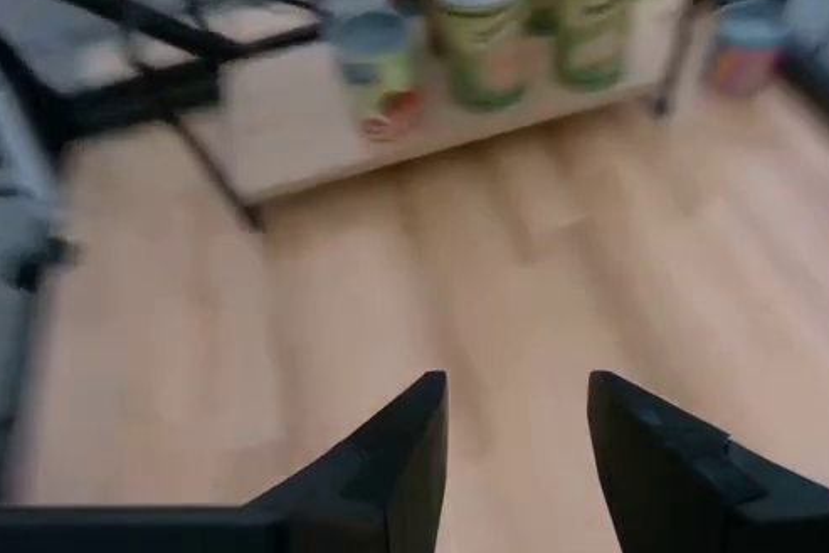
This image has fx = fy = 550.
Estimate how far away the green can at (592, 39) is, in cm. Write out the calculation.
True size ≈ 5.8 cm
Opposite edges: (557, 37), (626, 42)
Size in the image = sqrt((626 - 557)^2 + (42 - 37)^2) = 69 px
Depth = focal length * true size / size in the image = 550 * 5.8 / 69 = 46.2 cm
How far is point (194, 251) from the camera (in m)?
0.496
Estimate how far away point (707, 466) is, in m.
0.067
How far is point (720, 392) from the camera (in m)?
0.375
